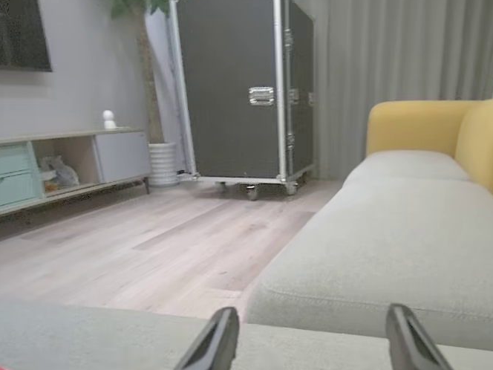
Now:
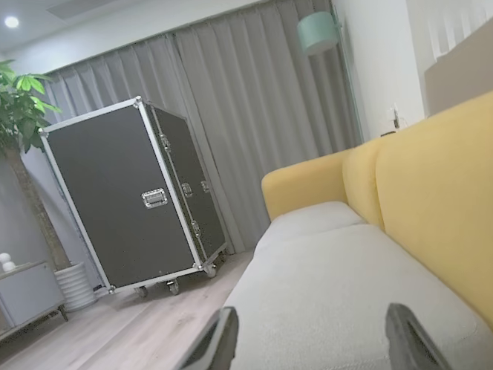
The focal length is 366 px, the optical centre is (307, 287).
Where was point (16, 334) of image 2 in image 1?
[102, 191]
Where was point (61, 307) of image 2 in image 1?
[146, 180]
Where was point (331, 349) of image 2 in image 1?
[430, 289]
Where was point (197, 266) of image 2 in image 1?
[280, 178]
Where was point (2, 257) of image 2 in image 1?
[106, 114]
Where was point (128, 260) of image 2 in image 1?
[218, 152]
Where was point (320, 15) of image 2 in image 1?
out of view
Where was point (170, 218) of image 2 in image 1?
[269, 122]
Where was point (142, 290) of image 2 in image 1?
[222, 186]
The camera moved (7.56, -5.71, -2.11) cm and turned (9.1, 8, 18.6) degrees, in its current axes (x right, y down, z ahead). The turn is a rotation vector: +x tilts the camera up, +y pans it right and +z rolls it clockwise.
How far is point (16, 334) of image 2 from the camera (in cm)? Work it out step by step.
Same point in image 1: (102, 191)
Lens distortion: too large to triangulate
Depth by eye ≈ 283.2 cm
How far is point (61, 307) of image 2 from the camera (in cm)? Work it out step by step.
Same point in image 1: (146, 180)
Lens distortion: small
Without the rotation = (146, 180) rotated by (-9.1, -8, -18.6) degrees = (67, 302)
Disparity in x = 67 - 61 = 6 px, too small to triangulate
Depth by eye ≈ 285.0 cm
